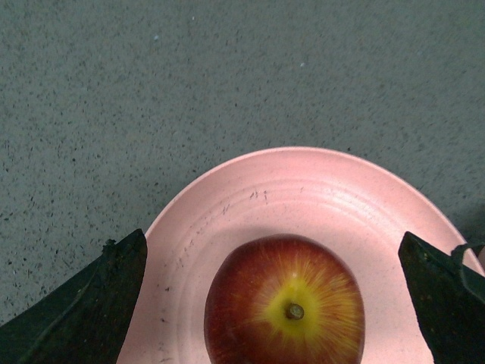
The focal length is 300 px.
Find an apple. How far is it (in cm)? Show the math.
Position in the image: (283, 303)
Endpoints: (207, 299), (361, 299)
Size in the image = 361 − 207 = 154 px
True size ≈ 6.8 cm
Depth = focal length × true size ÷ size in the image = 300 × 6.8 ÷ 154 = 13.2 cm
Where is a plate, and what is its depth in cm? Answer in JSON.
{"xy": [332, 197], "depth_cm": 21.7}
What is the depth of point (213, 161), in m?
0.234
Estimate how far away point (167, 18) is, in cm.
29.3
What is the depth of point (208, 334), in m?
0.130
